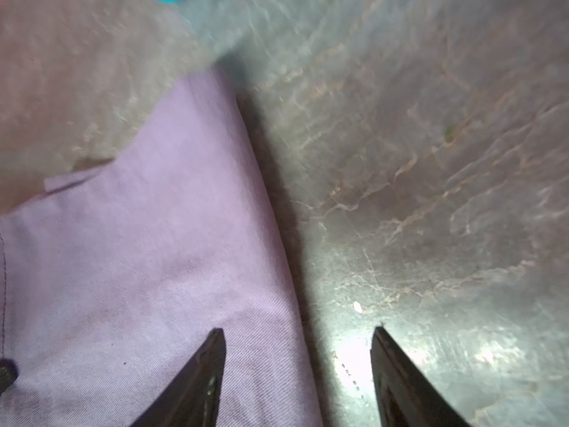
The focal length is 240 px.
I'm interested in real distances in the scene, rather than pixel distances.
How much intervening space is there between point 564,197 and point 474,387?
9.3 centimetres

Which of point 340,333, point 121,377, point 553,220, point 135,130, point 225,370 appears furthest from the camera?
point 135,130

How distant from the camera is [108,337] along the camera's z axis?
0.201 metres

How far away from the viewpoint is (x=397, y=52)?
0.399 feet

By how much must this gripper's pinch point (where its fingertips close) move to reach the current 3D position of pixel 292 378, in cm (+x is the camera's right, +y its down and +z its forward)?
(0.0, 4.4, 5.0)

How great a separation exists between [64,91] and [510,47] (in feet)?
1.265

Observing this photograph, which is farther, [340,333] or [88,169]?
[88,169]

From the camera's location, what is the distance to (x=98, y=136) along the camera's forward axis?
0.246m

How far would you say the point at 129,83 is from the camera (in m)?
0.220

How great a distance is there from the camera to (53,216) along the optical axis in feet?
0.795

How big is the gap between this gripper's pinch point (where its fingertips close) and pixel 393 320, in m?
0.066

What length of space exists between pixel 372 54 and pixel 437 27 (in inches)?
1.21

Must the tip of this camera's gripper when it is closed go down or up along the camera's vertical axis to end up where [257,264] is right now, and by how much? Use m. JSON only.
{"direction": "up", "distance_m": 0.019}

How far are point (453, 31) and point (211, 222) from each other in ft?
0.547

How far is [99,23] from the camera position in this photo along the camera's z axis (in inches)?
9.31

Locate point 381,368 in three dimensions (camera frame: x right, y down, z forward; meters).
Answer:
(0.035, 0.052, 0.086)

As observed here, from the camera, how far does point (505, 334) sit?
0.109 meters

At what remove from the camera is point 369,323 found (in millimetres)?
136

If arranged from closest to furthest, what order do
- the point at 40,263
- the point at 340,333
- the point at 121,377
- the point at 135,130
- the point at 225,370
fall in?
the point at 340,333 → the point at 225,370 → the point at 121,377 → the point at 135,130 → the point at 40,263

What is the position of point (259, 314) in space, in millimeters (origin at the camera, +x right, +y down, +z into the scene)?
(-16, 60, 156)

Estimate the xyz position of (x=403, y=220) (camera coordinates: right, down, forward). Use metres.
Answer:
(0.064, 0.003, 0.125)

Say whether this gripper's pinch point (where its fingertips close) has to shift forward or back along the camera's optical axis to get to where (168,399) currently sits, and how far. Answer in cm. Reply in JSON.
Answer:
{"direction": "back", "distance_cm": 3.1}

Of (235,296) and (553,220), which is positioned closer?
(553,220)

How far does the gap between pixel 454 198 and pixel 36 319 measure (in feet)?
1.148

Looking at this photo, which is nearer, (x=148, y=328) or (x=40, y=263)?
(x=148, y=328)

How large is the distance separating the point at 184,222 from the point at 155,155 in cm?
5.5

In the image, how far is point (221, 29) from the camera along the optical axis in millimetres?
170
